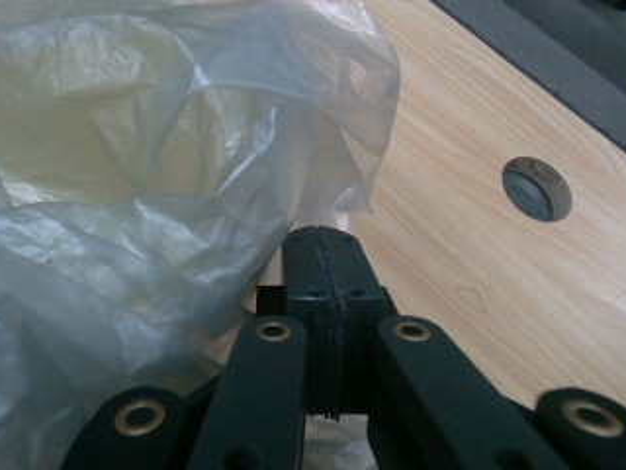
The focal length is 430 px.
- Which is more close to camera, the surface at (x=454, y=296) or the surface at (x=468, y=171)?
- the surface at (x=454, y=296)
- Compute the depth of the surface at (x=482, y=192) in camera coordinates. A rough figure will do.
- ~28 centimetres
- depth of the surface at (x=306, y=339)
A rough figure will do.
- ~7 centimetres
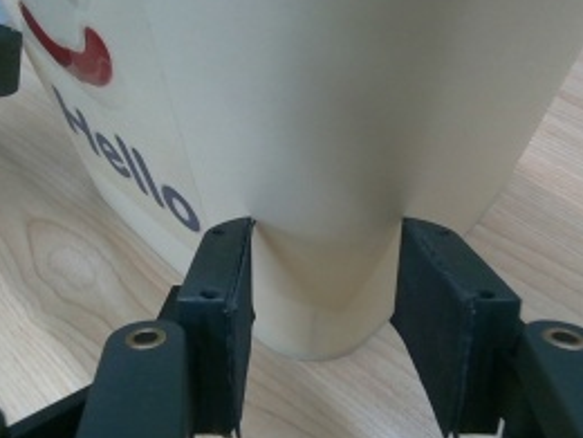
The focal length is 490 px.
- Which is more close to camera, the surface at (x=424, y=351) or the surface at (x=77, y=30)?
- the surface at (x=424, y=351)
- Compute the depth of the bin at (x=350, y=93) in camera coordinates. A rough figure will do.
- ~9 centimetres
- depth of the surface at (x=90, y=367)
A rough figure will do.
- ~16 centimetres
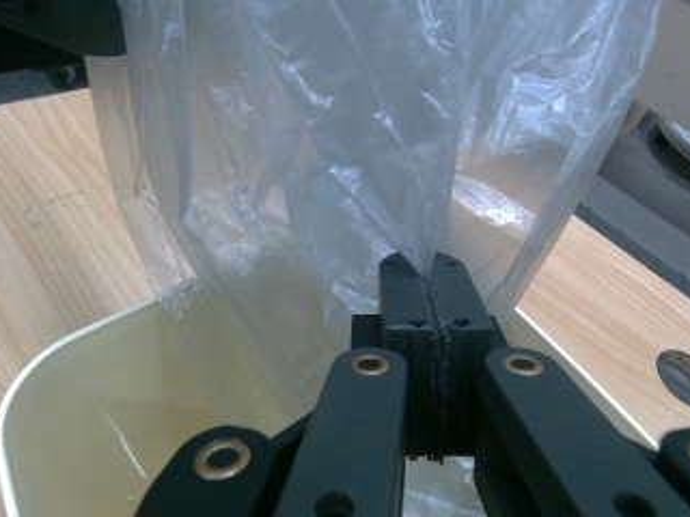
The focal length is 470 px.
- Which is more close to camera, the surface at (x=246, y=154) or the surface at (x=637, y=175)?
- the surface at (x=246, y=154)
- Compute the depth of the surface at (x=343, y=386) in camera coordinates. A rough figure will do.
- ~6 centimetres
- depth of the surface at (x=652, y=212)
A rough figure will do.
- ~146 centimetres
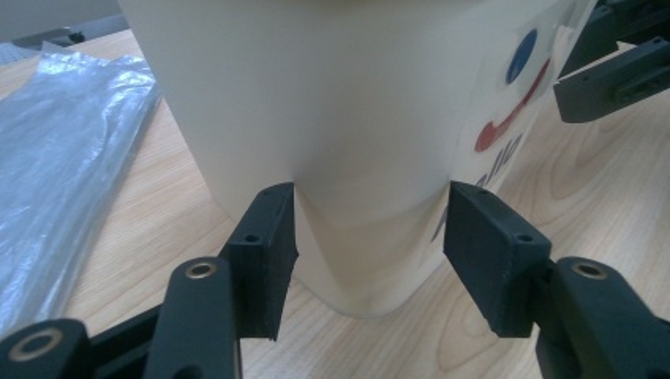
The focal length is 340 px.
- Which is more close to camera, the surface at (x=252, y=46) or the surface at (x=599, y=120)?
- the surface at (x=252, y=46)
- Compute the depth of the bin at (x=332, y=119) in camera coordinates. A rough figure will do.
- ~7 centimetres
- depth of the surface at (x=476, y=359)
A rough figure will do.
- ~14 centimetres
